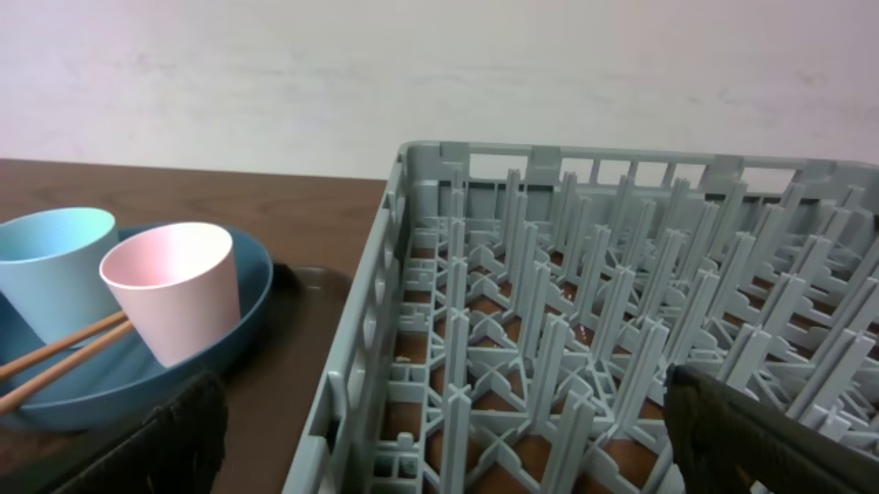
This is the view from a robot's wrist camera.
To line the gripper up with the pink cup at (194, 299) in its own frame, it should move 15 centimetres to the left and 7 centimetres down.
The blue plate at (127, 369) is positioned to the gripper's left.
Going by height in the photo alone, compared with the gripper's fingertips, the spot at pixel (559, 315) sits higher.
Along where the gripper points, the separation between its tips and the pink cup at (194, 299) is 16 centimetres.
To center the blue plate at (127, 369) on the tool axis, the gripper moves 22 centimetres to the left and 14 centimetres down.
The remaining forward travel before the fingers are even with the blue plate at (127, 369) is 17 centimetres.
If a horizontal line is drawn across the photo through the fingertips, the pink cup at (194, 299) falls above it.
